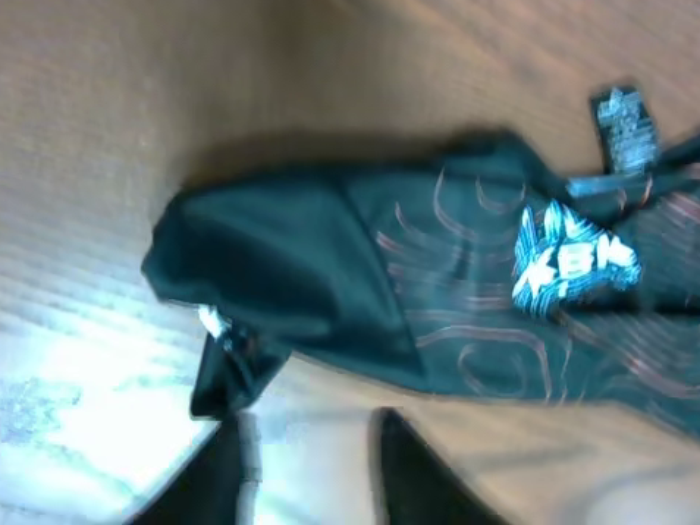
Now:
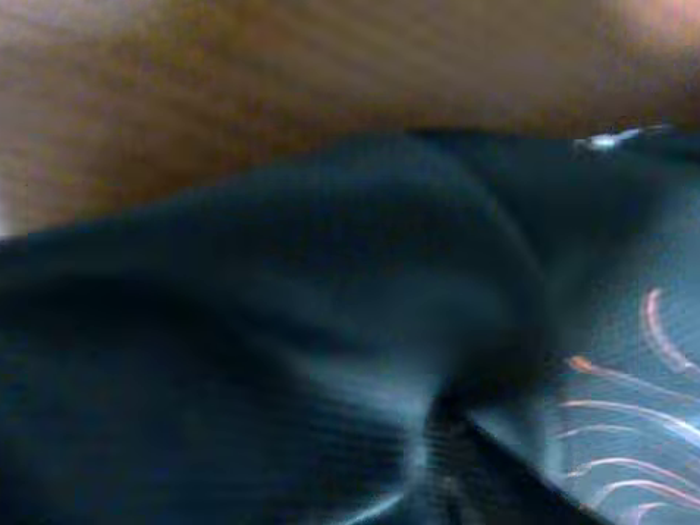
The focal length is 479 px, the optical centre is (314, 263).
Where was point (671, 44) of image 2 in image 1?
[399, 135]
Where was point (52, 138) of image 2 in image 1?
[191, 174]
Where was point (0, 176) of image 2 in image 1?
[173, 186]
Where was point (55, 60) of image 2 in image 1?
[194, 150]
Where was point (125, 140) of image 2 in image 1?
[213, 174]
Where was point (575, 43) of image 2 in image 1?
[362, 137]
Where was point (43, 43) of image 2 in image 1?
[191, 146]
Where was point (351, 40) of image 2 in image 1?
[283, 140]
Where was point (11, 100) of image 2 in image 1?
[180, 162]
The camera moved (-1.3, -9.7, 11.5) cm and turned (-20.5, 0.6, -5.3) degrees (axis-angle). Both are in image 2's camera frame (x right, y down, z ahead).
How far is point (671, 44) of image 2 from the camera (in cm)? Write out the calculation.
In image 1: (399, 135)
Lens distortion: small
Corrected for the turn = (399, 135) rotated by (20.5, -0.6, 5.3) degrees = (431, -67)
Disparity in x = 431 - 671 = -240 px
Pixels from centre = 431 - 314 = 117 px
Depth = (focal length · move right - pixels from centre · move ahead) / disparity = (479 · (-1.3) - 117 · 11.5) / (-240) = (-622.7 - 1345.5) / (-240) = -1968.2 / (-240) = 8.2 cm
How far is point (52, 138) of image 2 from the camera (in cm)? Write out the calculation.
In image 1: (191, 174)
Lens distortion: small
Corrected for the turn = (191, 174) rotated by (20.5, -0.6, 5.3) degrees = (185, -39)
Disparity in y = -39 - 138 = -177 px
Pixels from centre = -39 - 263 = -302 px
Depth = (focal length · move down - pixels from centre · move ahead) / disparity = (479 · (-9.7) - (-302) · 11.5) / (-177) = (-4646.3 - (-3473)) / (-177) = -1173.3 / (-177) = 6.6 cm
